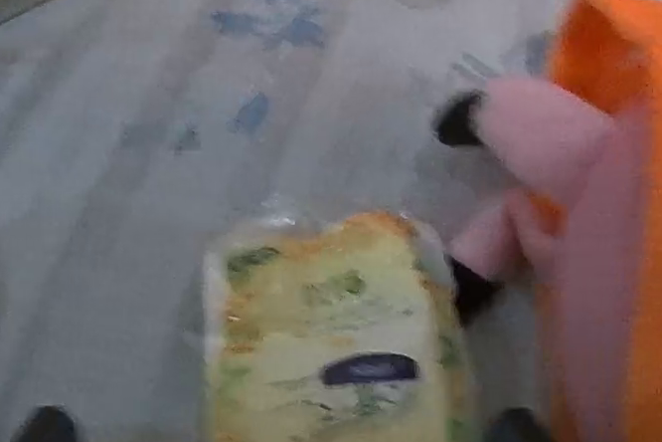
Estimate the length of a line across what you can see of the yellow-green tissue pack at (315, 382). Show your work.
Actual size ≈ 4.7 cm
Edges: (205, 393), (469, 368)
Apparent size = √((469 - 205)² + (393 - 368)²) = 265 px
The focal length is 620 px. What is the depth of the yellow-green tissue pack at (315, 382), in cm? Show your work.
Distance from the camera = focal length · actual size / apparent size = 620 · 4.7 / 265 = 11.0 cm
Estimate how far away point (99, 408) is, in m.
0.147
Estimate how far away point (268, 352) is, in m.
0.109
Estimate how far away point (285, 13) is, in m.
0.198
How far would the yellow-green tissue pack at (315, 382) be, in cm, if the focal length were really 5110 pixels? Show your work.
Distance from the camera = focal length · actual size / apparent size = 5110 · 4.7 / 265 = 90.6 cm
